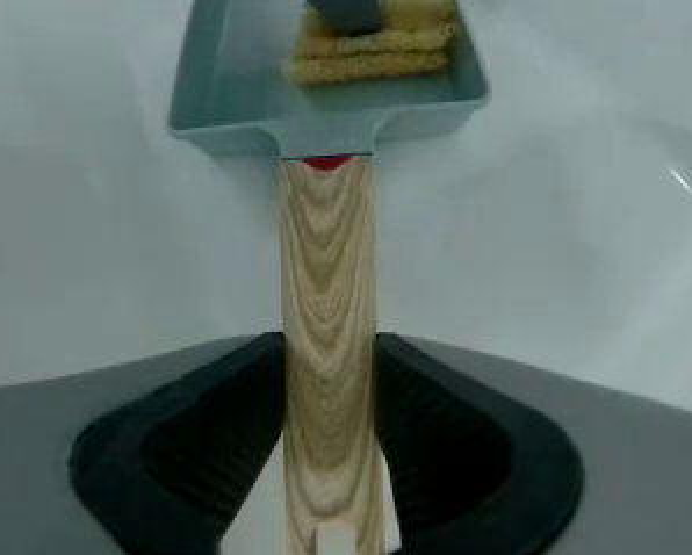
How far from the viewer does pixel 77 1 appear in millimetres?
210

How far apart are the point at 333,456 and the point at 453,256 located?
0.096 meters

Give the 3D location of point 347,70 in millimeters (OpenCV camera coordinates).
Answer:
(2, -114, 172)

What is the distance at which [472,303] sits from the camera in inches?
6.15

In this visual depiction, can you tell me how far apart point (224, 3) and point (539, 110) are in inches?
8.82

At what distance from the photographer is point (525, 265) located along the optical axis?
0.154 metres

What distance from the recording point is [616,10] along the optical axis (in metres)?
0.121

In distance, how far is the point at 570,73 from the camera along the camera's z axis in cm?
16.1

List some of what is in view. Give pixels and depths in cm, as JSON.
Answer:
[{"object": "grey-green square pan", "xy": [224, 75], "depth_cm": 18.7}, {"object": "yellow scrubbing sponge", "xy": [379, 42], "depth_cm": 15.9}]

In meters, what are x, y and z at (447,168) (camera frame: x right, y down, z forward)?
(0.052, -0.053, 0.167)

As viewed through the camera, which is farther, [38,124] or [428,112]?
[38,124]

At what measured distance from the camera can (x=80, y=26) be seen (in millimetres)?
205

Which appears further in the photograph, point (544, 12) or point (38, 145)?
point (38, 145)

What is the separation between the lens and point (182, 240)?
0.578 feet

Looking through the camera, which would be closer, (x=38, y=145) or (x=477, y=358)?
(x=477, y=358)

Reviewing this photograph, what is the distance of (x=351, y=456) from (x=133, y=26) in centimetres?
31.2

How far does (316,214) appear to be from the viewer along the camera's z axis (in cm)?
12.9

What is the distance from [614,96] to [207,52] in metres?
0.245
